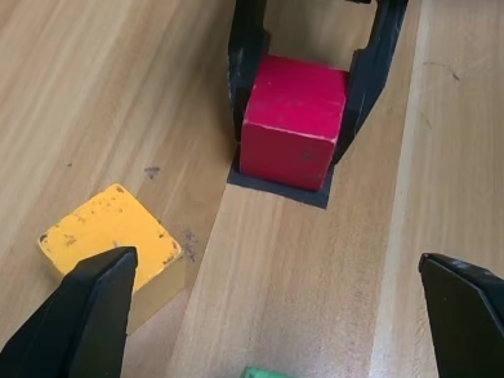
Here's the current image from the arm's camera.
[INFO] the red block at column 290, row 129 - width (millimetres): 39
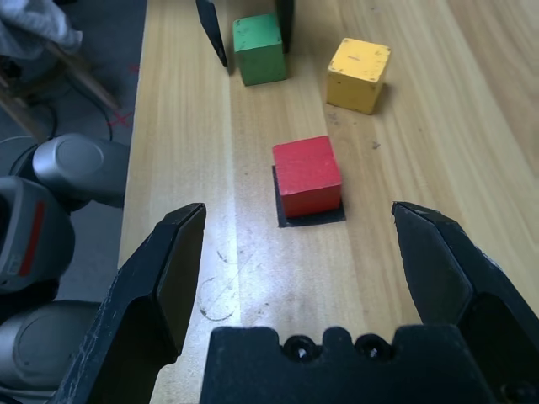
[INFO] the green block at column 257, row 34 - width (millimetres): 38
